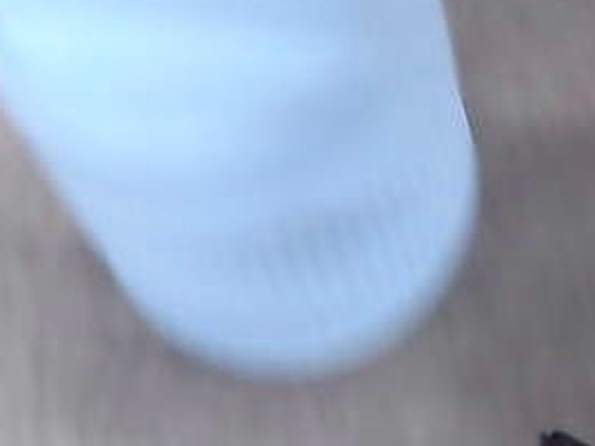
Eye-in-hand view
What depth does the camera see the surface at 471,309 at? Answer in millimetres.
214mm

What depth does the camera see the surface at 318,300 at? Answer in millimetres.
175mm

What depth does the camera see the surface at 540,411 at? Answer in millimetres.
208mm

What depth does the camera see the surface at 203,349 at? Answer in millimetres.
216mm

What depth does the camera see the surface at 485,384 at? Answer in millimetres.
210mm

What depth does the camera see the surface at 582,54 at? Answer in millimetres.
223mm

